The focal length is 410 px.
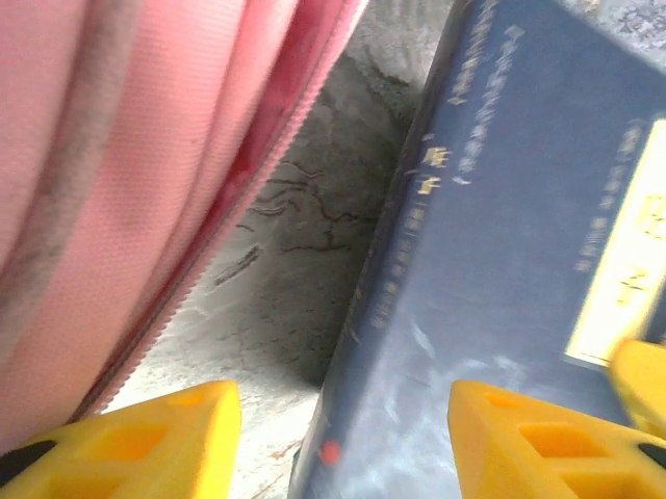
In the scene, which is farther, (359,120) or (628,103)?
(359,120)

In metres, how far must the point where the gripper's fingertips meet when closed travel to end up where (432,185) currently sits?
0.065

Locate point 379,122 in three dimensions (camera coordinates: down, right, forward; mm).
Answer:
(-66, 25, 210)

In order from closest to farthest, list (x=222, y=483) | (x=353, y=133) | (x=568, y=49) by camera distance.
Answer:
(x=222, y=483) → (x=568, y=49) → (x=353, y=133)

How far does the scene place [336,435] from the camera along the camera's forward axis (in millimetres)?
132

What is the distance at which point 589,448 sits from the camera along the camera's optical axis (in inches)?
2.59

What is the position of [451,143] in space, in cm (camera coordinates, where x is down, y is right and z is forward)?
(-3.0, 3.5, 11.7)

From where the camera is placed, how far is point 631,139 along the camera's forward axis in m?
0.129

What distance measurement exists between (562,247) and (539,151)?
0.106 ft

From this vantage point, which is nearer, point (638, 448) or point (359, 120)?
point (638, 448)

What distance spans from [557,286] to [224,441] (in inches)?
4.37

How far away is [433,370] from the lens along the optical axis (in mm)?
130

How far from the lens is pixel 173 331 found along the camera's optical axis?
0.151m

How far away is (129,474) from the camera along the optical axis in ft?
0.190

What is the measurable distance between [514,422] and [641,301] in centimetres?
9.9

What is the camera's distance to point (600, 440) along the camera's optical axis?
0.212 feet

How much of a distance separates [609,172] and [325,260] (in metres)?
0.123

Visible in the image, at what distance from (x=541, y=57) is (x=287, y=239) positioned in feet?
0.379

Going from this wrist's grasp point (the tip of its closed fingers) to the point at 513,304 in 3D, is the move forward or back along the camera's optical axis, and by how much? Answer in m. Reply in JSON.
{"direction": "forward", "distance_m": 0.037}

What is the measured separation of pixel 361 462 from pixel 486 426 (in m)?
0.076

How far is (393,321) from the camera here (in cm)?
12.4

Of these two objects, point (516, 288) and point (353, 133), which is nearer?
point (516, 288)

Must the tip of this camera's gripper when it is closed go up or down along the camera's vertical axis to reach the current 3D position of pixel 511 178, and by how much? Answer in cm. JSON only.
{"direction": "up", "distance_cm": 5.6}

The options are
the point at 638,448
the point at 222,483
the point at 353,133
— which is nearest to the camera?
the point at 638,448

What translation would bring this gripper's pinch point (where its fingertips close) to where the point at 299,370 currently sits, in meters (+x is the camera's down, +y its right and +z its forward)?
(0.028, -0.018, 0.119)

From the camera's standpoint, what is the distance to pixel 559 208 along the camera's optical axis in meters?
0.128

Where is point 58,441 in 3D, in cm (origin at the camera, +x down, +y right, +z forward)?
(3.1, -4.4, 6.6)
